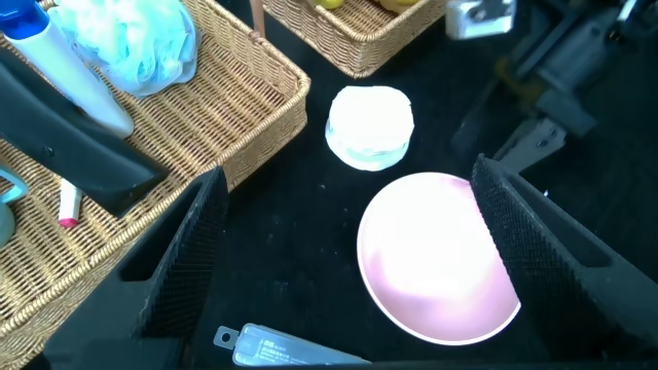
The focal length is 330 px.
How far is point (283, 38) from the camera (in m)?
0.461
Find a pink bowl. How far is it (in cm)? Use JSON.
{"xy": [439, 287], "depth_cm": 33.0}
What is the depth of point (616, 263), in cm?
7.4
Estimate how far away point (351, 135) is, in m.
0.365
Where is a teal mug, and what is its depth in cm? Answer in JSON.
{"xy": [16, 191], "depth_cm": 31.4}
